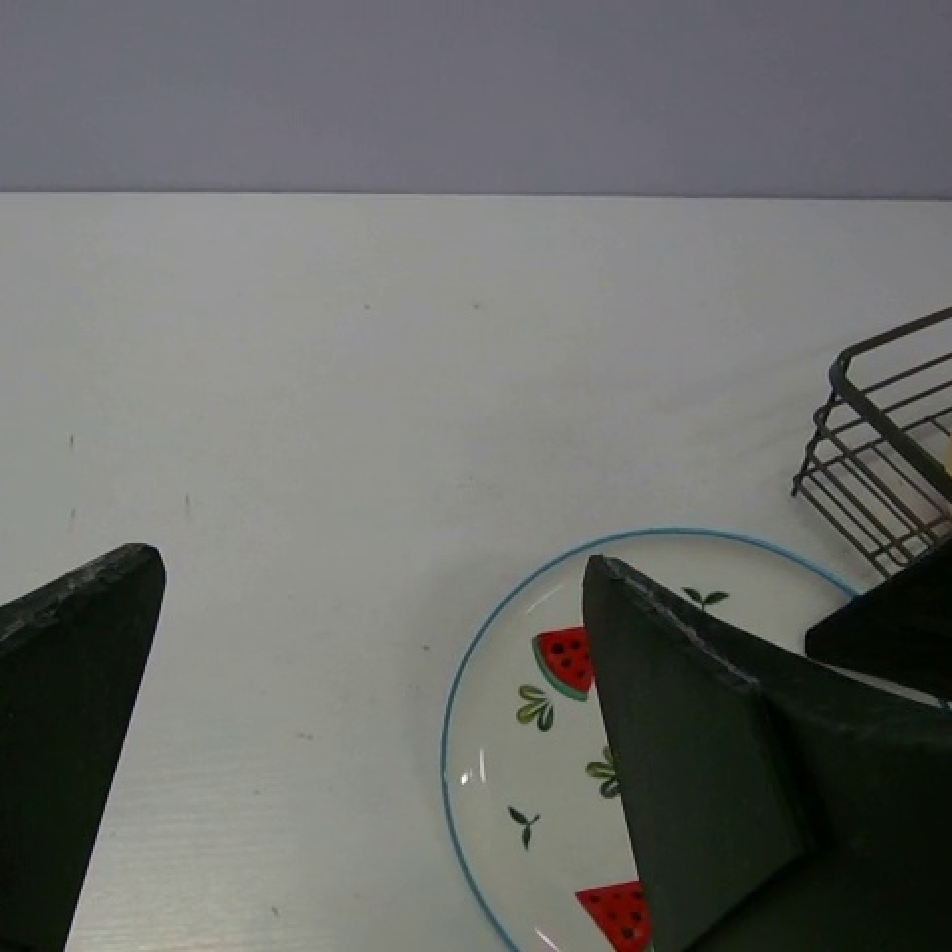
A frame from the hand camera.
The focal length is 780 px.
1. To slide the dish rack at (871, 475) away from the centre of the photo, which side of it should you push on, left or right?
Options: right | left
left
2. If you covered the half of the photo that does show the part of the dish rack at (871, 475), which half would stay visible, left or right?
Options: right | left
left
